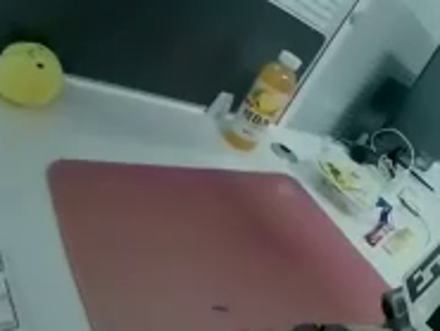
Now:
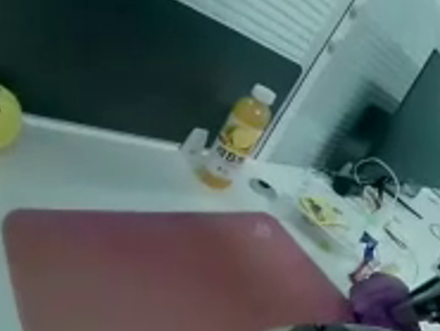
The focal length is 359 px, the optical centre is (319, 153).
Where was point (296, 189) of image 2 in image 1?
[315, 154]
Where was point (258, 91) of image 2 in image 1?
[284, 57]
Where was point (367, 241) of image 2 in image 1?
[382, 206]
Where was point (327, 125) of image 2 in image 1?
[345, 95]
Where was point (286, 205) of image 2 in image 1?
[307, 169]
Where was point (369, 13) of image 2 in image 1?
out of view
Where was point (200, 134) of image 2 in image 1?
[226, 98]
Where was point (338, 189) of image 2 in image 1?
[356, 157]
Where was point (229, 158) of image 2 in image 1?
[255, 120]
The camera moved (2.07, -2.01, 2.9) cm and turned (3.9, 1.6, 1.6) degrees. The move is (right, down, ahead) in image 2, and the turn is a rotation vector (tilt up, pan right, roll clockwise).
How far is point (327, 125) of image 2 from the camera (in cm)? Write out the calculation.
Match in image 1: (345, 95)
Lens distortion: small
With the camera's turn undone = (345, 95) rotated by (-3.9, -1.6, -1.6) degrees = (333, 119)
Disparity in x = 333 - 327 = 6 px, too small to triangulate
Estimated depth ≈ 98.6 cm
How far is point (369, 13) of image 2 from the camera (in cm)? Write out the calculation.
Match in image 1: out of view, so can't triangulate
Estimated depth ≈ 83.6 cm
